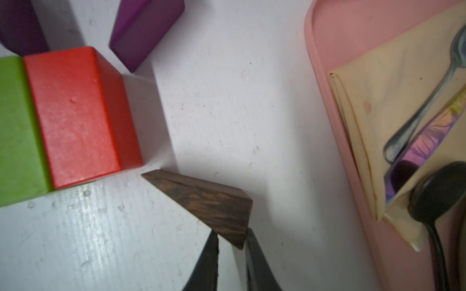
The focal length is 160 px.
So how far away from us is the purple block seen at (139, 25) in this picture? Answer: It's 90 mm away.
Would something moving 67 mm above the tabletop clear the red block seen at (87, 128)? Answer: yes
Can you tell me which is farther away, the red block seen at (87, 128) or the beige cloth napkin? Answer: It's the beige cloth napkin.
